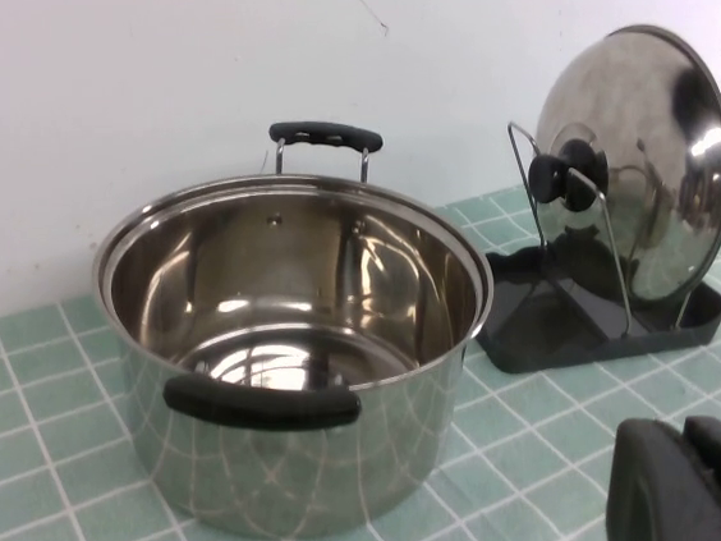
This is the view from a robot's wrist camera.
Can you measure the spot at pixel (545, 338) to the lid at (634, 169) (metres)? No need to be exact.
About 0.17 metres.

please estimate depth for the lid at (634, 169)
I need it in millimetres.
About 543 millimetres.

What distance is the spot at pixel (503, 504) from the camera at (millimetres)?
About 488 millimetres.

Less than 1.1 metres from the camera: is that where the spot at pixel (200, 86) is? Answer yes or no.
Yes.

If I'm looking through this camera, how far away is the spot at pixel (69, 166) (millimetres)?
About 595 millimetres.

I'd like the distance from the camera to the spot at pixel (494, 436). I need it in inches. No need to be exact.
About 21 inches.

